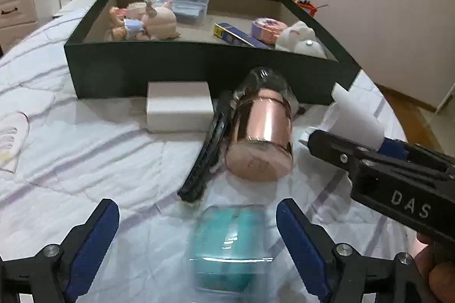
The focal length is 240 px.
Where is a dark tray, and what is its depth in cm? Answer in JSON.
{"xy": [105, 69], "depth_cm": 17.5}
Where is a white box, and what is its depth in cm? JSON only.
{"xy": [174, 105], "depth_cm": 17.4}
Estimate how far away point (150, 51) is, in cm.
16.8
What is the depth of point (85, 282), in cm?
6.5
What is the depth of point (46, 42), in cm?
25.2
